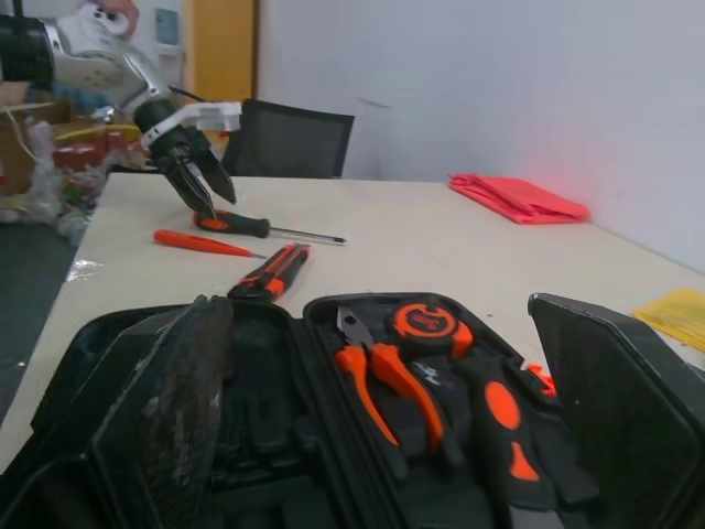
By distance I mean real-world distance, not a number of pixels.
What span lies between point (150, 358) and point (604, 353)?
7.3 cm

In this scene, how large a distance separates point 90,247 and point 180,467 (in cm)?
43.1

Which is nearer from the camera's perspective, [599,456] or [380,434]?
[599,456]

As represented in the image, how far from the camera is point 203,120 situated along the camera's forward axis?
464mm

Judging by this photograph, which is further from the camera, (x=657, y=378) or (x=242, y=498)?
(x=242, y=498)

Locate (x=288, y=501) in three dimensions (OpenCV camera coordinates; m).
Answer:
(-0.030, 0.111, 0.199)

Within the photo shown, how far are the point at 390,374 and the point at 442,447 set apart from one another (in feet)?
0.194

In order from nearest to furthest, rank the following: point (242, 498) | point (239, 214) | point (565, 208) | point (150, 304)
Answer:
point (242, 498) < point (150, 304) < point (239, 214) < point (565, 208)

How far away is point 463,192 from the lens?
0.838 m

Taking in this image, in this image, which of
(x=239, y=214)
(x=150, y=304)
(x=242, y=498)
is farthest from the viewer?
(x=239, y=214)

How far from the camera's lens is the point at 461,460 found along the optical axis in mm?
226

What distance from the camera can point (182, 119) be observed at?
45.7cm

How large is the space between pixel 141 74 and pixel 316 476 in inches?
16.58

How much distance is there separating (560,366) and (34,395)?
288 mm

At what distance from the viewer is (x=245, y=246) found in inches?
18.85

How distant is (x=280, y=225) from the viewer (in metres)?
0.548

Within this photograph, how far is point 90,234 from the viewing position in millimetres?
451

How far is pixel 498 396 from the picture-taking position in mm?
264

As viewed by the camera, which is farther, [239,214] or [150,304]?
[239,214]

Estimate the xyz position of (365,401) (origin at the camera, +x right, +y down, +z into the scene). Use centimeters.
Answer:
(0.7, 8.1, 25.0)

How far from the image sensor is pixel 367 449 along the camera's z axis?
0.220m

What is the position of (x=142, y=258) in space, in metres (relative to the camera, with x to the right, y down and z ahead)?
(-0.206, -0.003, 0.423)

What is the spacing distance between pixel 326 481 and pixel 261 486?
0.102 feet
